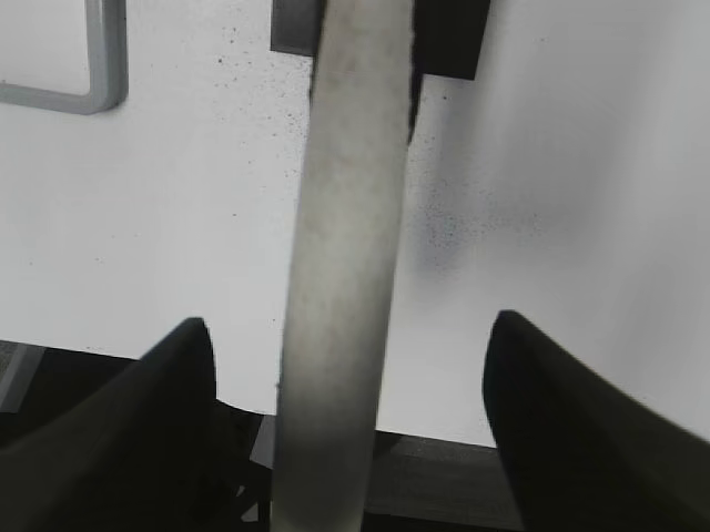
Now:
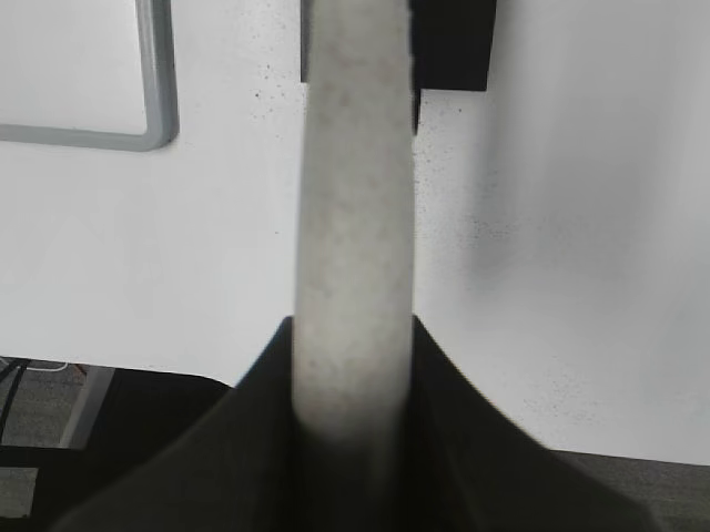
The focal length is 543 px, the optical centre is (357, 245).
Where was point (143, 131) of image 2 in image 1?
[85, 91]
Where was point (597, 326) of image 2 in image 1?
[563, 331]
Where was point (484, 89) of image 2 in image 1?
[472, 78]
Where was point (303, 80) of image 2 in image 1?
[273, 48]
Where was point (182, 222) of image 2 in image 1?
[128, 196]
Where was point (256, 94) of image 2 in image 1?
[219, 60]
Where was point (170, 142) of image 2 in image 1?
[116, 106]
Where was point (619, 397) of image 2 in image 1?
hidden
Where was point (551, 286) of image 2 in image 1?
[522, 288]
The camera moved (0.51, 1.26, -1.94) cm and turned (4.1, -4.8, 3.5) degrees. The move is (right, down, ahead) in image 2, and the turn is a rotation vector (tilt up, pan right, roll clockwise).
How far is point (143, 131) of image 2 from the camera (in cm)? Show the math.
Match in image 1: (85, 91)
Lens distortion: small
With the camera's turn undone = (85, 91) rotated by (-4.1, 4.8, -3.5) degrees = (136, 152)
Parallax in y = 152 − 131 = 21 px
Pixels from centre = 152 − 245 = -93 px
Depth = (focal length × move down − pixels from centre × move ahead) ÷ parallax = (543 × 1.26 − (-93) × (-1.94)) ÷ 21 = (684.18 − 180.42) ÷ 21 = 503.76 ÷ 21 = 24.0 cm
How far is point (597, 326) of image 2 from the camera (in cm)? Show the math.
Match in image 1: (563, 331)
Lens distortion: small
With the camera's turn undone = (563, 331) rotated by (-4.1, 4.8, -3.5) degrees = (627, 360)
Parallax in y = 360 − 326 = 34 px
Pixels from centre = 360 − 245 = 115 px
Depth = (focal length × move down − pixels from centre × move ahead) ÷ parallax = (543 × 1.26 − 115 × (-1.94)) ÷ 34 = (684.18 − (-223.1)) ÷ 34 = 907.28 ÷ 34 = 26.7 cm
